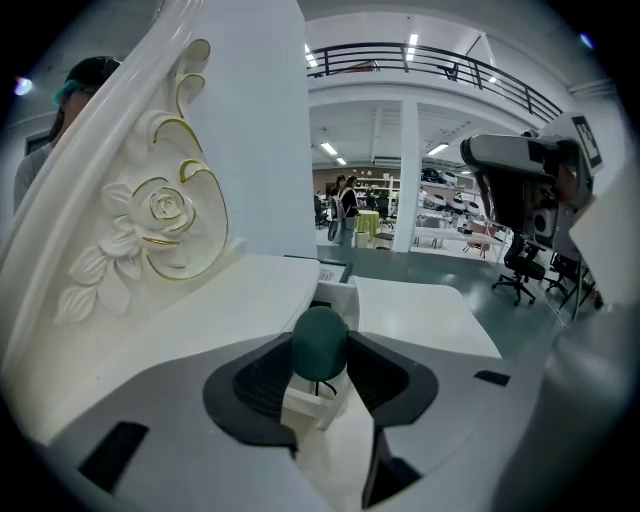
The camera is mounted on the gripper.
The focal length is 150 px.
(1) In this picture, how far from the camera is the spot at pixel 326,240?
Solution: Approx. 327.1 cm
(2) In this picture, how far from the camera is the spot at pixel 298,151?
Solution: Approx. 48.4 cm
(3) In this picture, how far from the camera is the spot at pixel 365,180?
Solution: Approx. 387.9 cm
(4) In this picture, how far from the camera is the spot at pixel 182,215?
Solution: Approx. 11.7 cm
(5) In this picture, how far from the camera is the spot at pixel 436,235?
Solution: Approx. 263.8 cm
